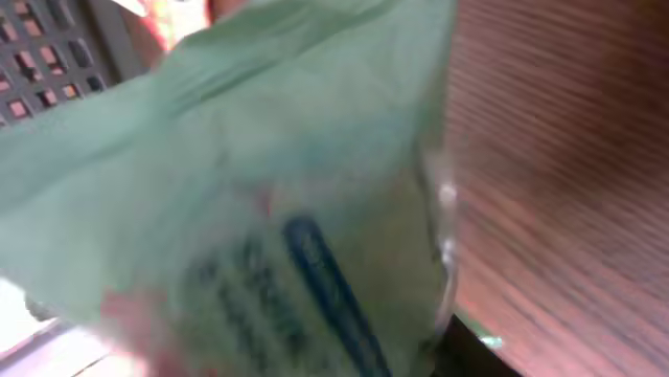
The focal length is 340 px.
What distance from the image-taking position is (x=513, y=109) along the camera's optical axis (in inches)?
3.45

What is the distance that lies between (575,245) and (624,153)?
29 millimetres

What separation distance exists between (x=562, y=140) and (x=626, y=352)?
0.063m

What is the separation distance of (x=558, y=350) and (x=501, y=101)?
0.276 ft

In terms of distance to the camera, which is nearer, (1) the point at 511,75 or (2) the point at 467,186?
(1) the point at 511,75

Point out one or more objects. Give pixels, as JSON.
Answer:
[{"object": "blurred packet", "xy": [261, 209]}]

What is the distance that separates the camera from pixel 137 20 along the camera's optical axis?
0.313 meters

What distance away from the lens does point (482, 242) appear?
0.380ft

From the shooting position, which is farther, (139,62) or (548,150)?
(139,62)

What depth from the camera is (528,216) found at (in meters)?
0.098

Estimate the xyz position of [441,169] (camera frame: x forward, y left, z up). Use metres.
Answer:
(0.116, -0.038, 0.006)

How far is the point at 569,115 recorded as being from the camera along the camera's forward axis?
78mm

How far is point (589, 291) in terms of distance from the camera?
0.306 ft

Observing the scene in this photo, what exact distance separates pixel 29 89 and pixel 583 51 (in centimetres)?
42.2

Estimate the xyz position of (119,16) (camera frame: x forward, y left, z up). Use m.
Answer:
(0.339, 0.214, 0.172)

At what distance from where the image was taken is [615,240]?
0.082 metres

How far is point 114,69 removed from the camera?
35.8 cm

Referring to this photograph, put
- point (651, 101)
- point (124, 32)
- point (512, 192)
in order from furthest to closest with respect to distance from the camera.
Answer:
point (124, 32) > point (512, 192) > point (651, 101)
